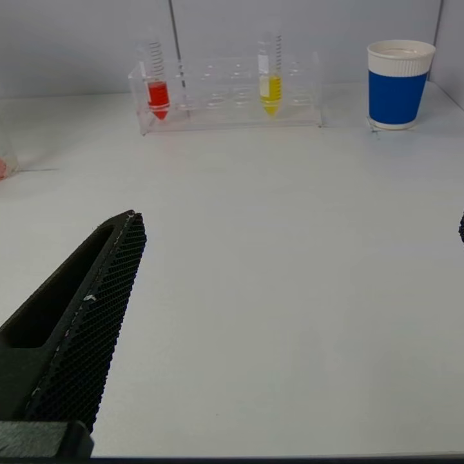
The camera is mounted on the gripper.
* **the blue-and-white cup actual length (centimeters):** 11
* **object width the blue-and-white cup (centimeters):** 6
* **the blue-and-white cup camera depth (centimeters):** 46
